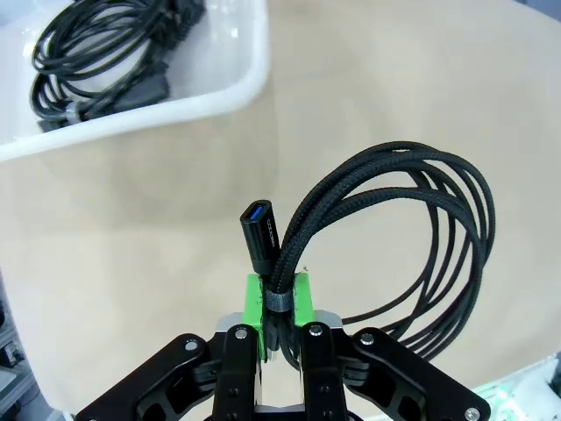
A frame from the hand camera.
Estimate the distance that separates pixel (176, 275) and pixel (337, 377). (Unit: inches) 11.1
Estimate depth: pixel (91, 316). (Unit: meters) 0.332
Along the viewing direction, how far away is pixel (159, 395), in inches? 3.2
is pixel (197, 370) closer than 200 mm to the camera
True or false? true
